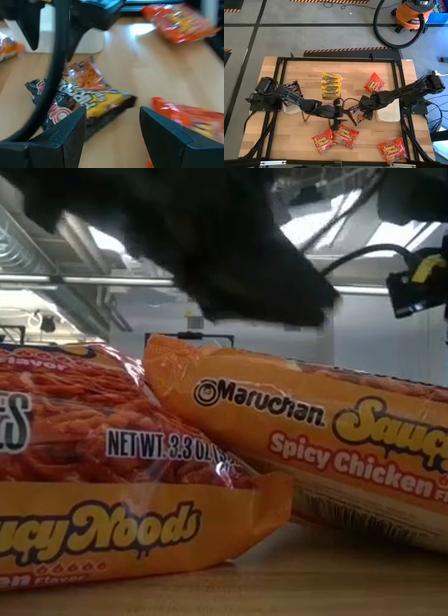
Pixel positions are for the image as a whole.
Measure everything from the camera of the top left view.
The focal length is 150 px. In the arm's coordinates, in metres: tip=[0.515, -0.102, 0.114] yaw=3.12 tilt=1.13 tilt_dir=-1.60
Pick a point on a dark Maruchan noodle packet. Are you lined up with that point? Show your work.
Dark Maruchan noodle packet: at (83, 98)
Spot straight below the gripper: (106, 162)
Gap right in the picture ≈ -0.028 m
Gap up in the picture ≈ 0.058 m
Picture right, in the arm's axes = (cos(yaw), sin(yaw)) = (cos(3.12), sin(3.12)) = (-1.000, 0.022)
Picture up, in the arm's axes = (-sin(yaw), cos(yaw)) = (-0.022, -1.000)
Move = gap right × picture right + gap up × picture up = -0.028 × (-1.000, 0.022) + 0.058 × (-0.022, -1.000) = (0.027, -0.059) m
New position = tip + move = (0.515, -0.102) + (0.027, -0.059) = (0.542, -0.161) m
Distance to move = √(0.027² + (-0.059)²) = 0.065 m
Lined up (within 0.02 m)? 0.065 ≥ 0.02, so no
